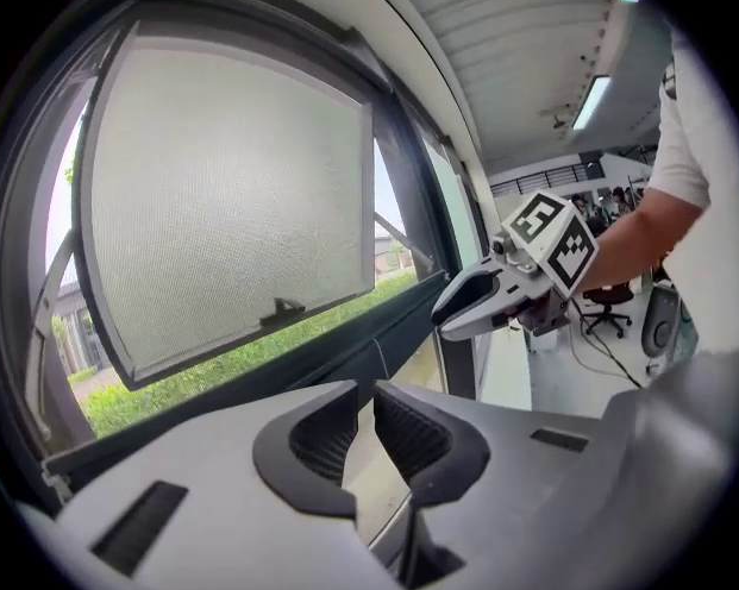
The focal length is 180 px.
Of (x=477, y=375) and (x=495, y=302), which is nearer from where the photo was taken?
(x=495, y=302)

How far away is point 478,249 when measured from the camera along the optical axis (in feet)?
6.05

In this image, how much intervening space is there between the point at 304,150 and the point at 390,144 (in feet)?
1.06

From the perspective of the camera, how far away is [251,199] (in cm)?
35.6

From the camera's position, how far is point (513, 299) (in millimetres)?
150

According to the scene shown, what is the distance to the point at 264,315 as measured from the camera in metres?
0.44

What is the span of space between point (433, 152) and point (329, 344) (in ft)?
5.13

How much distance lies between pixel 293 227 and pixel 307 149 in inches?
9.78

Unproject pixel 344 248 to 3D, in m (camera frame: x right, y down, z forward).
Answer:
(-0.090, -0.171, 0.635)

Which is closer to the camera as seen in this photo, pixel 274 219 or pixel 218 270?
pixel 218 270

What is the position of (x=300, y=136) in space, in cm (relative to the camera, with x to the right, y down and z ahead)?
(-19.8, -46.1, 39.9)

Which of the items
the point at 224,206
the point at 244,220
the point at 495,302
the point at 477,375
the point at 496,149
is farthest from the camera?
the point at 496,149

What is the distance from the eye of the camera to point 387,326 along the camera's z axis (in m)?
0.27

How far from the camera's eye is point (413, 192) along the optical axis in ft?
1.80

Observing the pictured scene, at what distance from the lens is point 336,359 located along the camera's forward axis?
194 millimetres

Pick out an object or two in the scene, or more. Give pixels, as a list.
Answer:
- cord (381, 356)

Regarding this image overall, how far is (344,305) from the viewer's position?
0.65m

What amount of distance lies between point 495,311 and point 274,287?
1.591 ft
